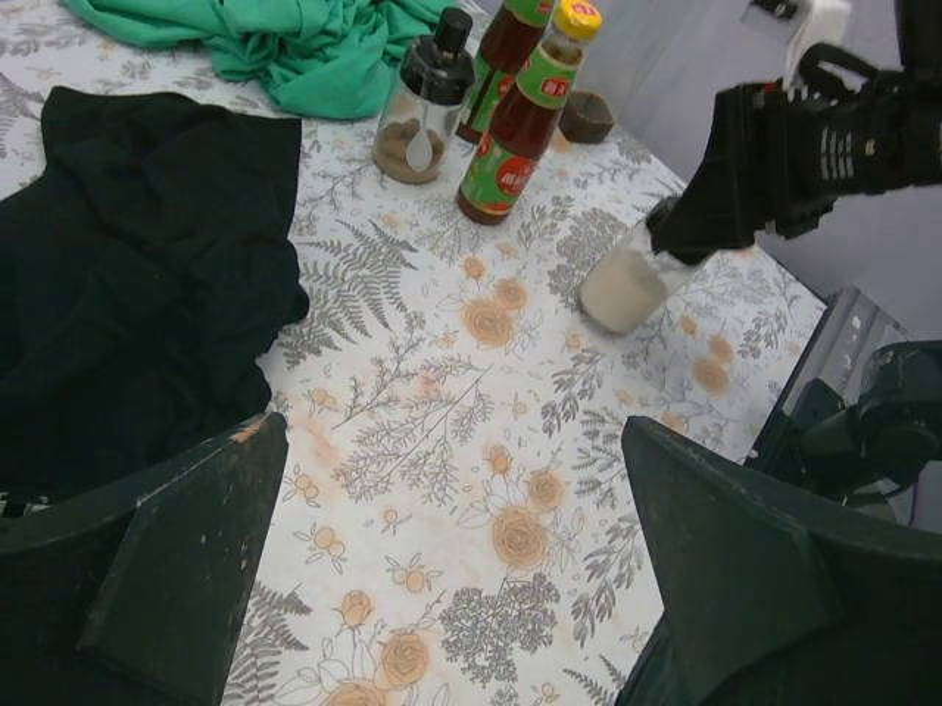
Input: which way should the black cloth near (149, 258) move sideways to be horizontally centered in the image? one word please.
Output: right
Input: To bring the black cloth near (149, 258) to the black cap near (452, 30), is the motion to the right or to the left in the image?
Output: right
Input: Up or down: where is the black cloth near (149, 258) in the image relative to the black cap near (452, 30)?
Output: down
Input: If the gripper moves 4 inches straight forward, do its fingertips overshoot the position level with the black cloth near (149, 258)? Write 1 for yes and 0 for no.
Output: 0
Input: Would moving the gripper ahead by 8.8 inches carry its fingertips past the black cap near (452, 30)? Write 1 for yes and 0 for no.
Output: 0
